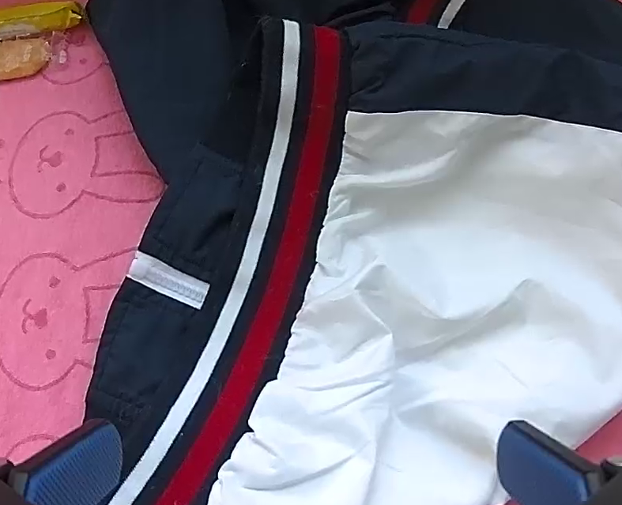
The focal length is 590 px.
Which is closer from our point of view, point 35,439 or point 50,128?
point 35,439

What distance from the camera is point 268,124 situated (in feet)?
1.036

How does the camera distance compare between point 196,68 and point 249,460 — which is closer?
point 249,460

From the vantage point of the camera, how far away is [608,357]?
0.288 meters

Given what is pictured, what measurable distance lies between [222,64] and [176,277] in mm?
131

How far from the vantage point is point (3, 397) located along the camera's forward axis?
0.287 metres

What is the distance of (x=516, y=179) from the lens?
321 millimetres

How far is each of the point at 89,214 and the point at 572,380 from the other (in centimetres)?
28.9

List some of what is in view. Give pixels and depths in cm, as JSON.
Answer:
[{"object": "snack packet", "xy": [13, 43], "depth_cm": 36.4}, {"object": "jacket", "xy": [468, 265], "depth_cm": 31.5}]

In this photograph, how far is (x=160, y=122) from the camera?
326 millimetres

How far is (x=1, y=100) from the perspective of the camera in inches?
14.03

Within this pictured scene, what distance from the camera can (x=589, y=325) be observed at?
0.972 feet

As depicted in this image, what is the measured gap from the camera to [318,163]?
320mm

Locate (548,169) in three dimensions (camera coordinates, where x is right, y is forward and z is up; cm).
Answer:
(13.6, 31.8, 4.9)

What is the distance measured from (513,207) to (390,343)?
10.4 cm

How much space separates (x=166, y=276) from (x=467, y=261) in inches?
6.35

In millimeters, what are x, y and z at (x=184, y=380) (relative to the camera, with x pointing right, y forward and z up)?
(-64, 289, -64)
